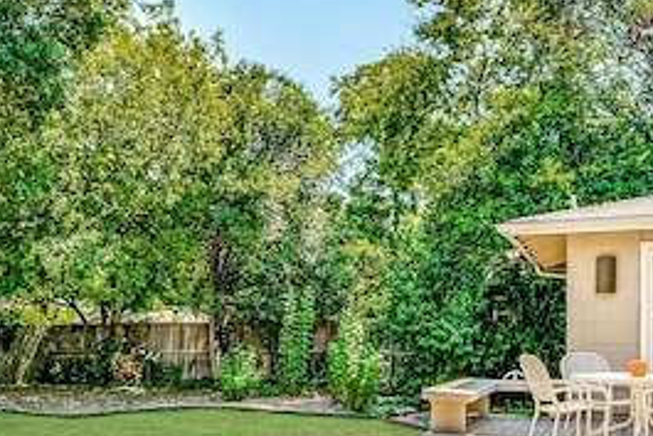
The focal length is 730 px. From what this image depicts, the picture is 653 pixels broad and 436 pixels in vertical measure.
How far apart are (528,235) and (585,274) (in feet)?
2.55

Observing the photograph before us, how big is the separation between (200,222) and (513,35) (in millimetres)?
7802

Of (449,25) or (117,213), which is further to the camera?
(449,25)

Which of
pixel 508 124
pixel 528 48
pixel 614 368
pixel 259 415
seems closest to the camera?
pixel 614 368

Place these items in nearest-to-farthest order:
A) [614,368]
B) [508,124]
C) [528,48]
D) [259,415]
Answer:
[614,368], [259,415], [508,124], [528,48]

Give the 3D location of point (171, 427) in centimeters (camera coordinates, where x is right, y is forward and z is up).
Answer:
(-189, 851, -255)

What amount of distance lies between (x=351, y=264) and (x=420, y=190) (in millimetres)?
2851

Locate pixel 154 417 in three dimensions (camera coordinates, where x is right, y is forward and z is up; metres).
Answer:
(-2.32, 9.43, -2.69)

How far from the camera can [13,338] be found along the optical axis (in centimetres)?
1329

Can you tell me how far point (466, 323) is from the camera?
10.7 m

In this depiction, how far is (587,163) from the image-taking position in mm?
12889

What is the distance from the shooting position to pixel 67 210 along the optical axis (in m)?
12.5

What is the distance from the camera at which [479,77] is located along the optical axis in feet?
53.9

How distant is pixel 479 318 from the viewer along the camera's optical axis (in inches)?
431

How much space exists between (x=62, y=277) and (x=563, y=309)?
315 inches

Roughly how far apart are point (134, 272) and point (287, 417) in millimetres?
4742

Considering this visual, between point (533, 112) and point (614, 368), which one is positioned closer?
point (614, 368)

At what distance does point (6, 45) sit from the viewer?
434 inches

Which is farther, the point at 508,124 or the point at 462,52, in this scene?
the point at 462,52

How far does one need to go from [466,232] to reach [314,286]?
3.73 m

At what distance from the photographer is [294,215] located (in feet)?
47.5

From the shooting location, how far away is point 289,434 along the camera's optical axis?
26.3ft

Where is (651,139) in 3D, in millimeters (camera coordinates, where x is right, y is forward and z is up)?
(5954, 13945, 1363)
